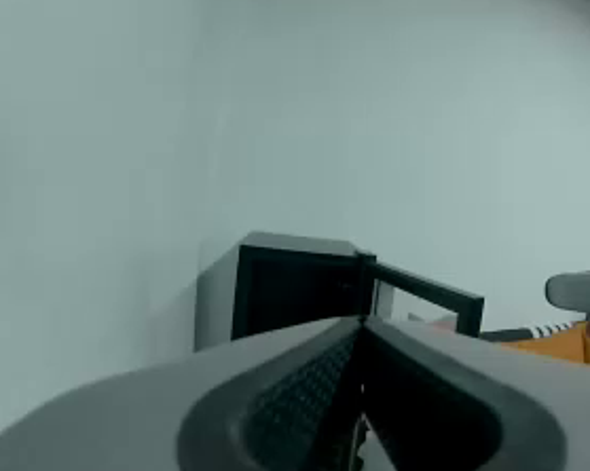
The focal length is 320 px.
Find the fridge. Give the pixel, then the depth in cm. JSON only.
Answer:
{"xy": [288, 286], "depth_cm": 100.3}

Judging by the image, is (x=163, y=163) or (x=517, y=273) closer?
(x=163, y=163)

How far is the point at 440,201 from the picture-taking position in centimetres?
124.2

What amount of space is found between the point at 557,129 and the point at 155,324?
2.01 meters

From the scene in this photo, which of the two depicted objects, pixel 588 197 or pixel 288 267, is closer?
pixel 288 267

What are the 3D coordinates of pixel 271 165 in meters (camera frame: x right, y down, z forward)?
(-0.093, -0.264, 1.207)

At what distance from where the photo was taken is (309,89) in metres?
1.17

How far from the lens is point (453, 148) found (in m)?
1.21

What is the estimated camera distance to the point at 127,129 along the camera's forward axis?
0.80 metres

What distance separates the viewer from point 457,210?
1248 mm

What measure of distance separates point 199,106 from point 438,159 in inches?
38.70

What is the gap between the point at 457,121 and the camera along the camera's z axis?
1192 mm

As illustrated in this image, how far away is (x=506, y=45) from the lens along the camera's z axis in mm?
1138

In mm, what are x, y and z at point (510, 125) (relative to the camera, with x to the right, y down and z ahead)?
(992, -479, 1198)

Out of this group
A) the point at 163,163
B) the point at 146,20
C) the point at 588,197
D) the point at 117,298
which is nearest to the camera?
the point at 146,20

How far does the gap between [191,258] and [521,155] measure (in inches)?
58.67

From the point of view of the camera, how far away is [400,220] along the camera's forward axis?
1250mm

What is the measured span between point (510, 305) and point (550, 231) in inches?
16.58
